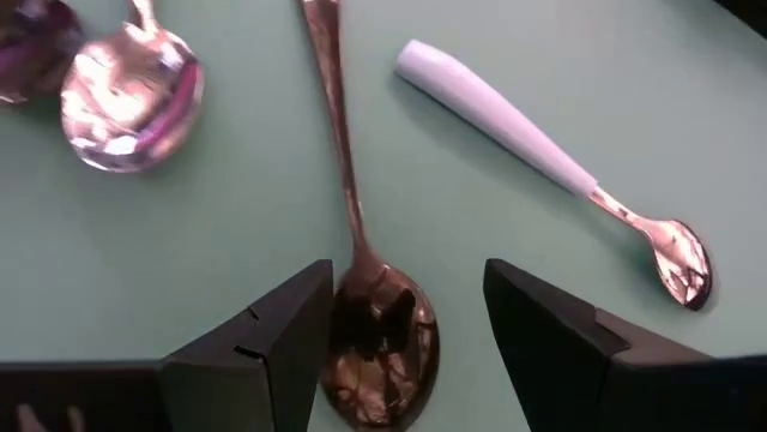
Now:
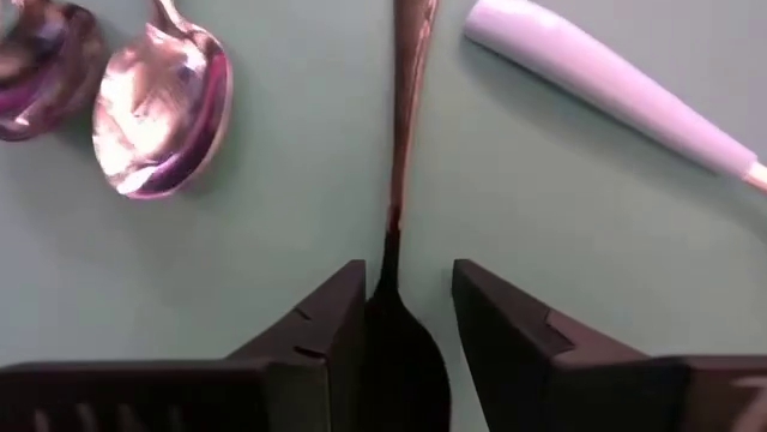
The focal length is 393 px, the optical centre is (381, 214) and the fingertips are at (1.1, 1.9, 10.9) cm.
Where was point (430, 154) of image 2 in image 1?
[365, 161]
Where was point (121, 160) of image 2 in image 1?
[96, 128]
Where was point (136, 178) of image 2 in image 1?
[109, 146]
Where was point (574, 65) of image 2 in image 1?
[475, 103]
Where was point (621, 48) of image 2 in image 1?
[508, 95]
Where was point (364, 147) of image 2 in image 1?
[312, 148]
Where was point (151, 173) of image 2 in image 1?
[126, 143]
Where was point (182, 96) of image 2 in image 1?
[160, 78]
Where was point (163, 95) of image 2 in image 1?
[140, 78]
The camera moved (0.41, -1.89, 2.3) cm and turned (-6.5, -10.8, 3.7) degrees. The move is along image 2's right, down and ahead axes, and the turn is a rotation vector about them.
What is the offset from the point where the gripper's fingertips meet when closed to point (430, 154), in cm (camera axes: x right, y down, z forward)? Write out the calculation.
Same point in image 1: (365, 161)
Lens distortion: small
Corrected for the turn = (365, 161) rotated by (6.5, 10.8, -3.7) degrees = (435, 113)
Shift in y = 113 - 154 = -41 px
Pixels from centre = 113 - 214 = -101 px
Depth = (focal length × move down - pixels from centre × move ahead) / shift = (393 × (-1.89) - (-101) × 2.3) / (-41) = (-742.77 - (-232.3)) / (-41) = -510.47 / (-41) = 12.5 cm
Right of the camera = (x - centre x) × depth / focal length = (430 - 381) × 12.5 / 393 = 1.6 cm
Down from the camera = (y - centre y) × depth / focal length = (154 - 214) × 12.5 / 393 = -1.9 cm
Offset = (right, down, depth) - fingertips = (1.6, -1.9, 12.5) - (1.1, 1.9, 10.9) = (0.5, -3.8, 1.6) cm
Between the fingers? no
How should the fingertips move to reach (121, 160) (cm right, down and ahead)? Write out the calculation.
Same point in image 1: (96, 128)
Lens distortion: small
Corrected for the turn = (96, 128) rotated by (6.5, 10.8, -3.7) degrees = (185, 107)
Shift in x = 185 - 121 = 64 px
Pixels from centre = 185 - 381 = -196 px
Depth = (focal length × move right - pixels from centre × move ahead) / shift = (393 × 0.41 - (-196) × 2.3) / 64 = (161.13 - (-450.8)) / 64 = 611.93 / 64 = 9.6 cm
Right of the camera = (x - centre x) × depth / focal length = (121 - 381) × 9.6 / 393 = -6.4 cm
Down from the camera = (y - centre y) × depth / focal length = (160 - 214) × 9.6 / 393 = -1.3 cm
Offset = (right, down, depth) - fingertips = (-6.4, -1.3, 9.6) - (1.1, 1.9, 10.9) = (-7.5, -3.2, -1.3) cm
Between the fingers? no
